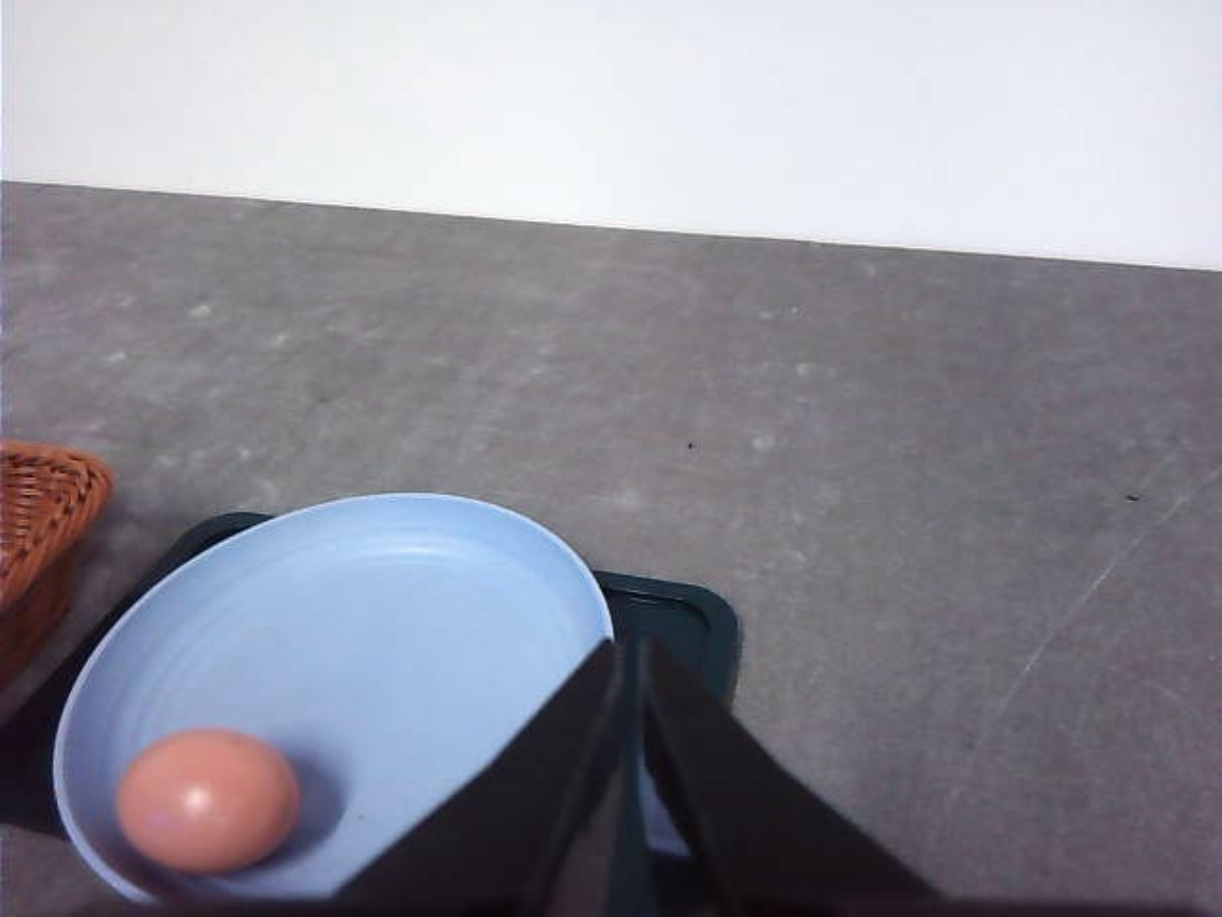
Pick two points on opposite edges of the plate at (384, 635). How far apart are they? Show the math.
Real size ≈ 19.8 cm
Opposite edges: (93, 866), (515, 513)
Size in pixels = √((515 − 93)² + (866 − 513)²) = 550 px
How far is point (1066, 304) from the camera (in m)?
0.613
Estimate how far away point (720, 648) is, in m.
0.361
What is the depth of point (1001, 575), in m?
0.403
